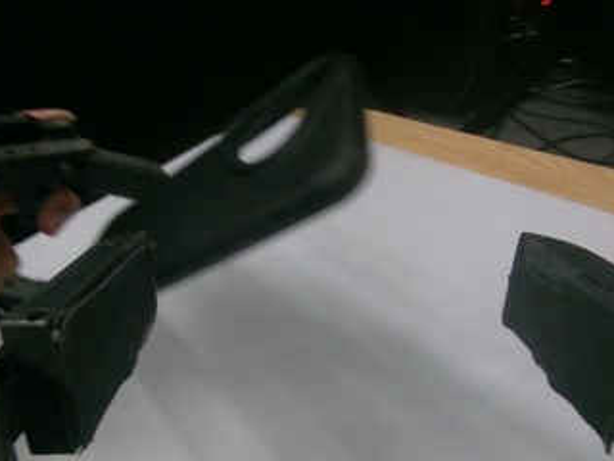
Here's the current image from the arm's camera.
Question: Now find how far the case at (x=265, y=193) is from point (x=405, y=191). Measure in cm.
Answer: 31.3 centimeters

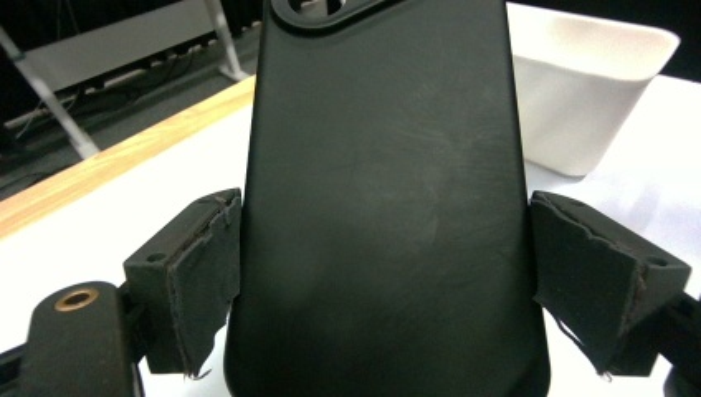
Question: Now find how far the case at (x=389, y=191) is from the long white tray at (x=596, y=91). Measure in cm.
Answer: 23.5 centimeters

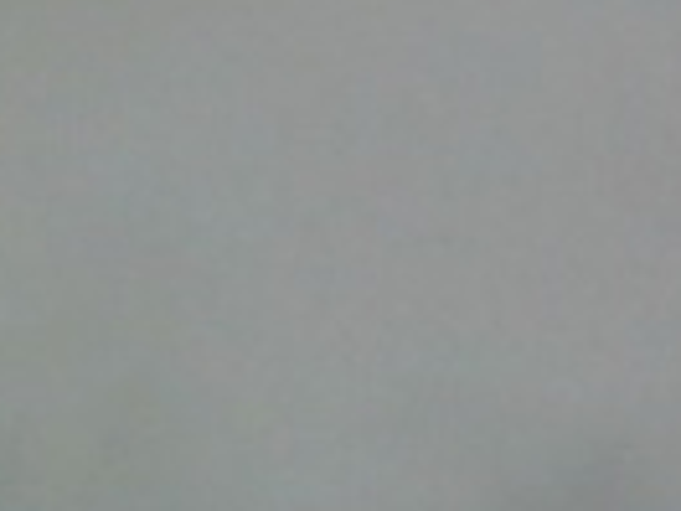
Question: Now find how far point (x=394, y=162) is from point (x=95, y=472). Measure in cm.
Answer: 9.8 centimeters

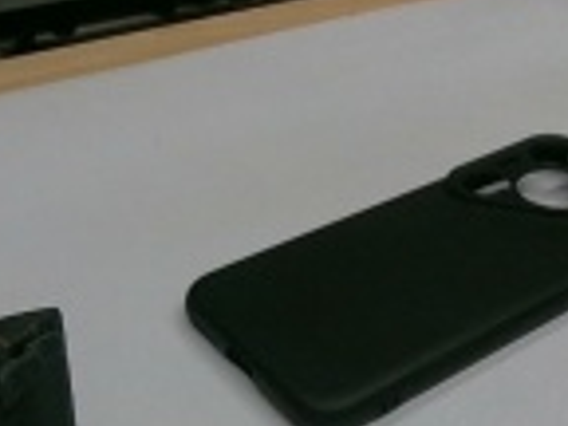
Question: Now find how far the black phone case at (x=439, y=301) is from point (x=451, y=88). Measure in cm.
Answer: 17.7 centimeters

